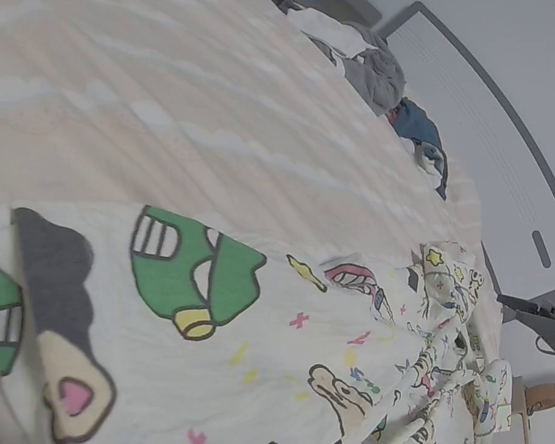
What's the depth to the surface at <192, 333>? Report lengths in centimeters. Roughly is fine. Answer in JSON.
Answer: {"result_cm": 9}
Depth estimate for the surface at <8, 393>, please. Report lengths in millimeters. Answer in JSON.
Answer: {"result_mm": 54}
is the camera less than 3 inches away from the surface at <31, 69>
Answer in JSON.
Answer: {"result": false}
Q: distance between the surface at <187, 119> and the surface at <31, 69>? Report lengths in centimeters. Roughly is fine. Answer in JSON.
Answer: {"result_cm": 9}
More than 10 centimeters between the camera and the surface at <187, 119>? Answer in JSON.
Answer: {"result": true}
